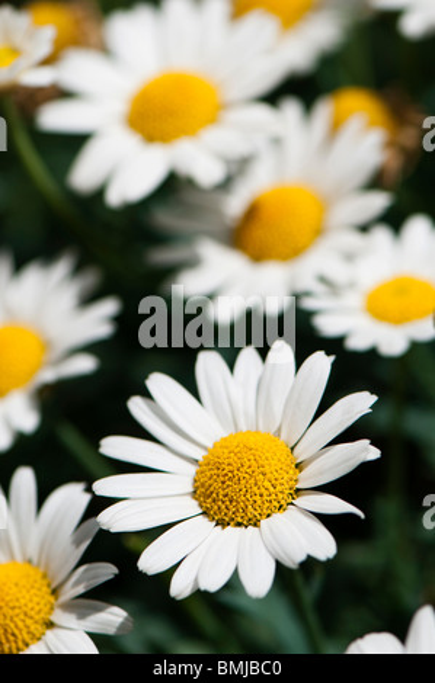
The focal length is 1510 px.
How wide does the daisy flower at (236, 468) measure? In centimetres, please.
3.9cm.

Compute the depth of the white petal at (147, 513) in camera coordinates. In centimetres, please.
20.4cm.

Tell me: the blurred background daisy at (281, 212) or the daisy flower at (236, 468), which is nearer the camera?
The daisy flower.

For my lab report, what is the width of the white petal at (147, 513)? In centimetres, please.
0.4cm.

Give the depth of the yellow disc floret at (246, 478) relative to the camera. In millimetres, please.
205mm.

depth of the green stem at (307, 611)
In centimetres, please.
21.1cm.

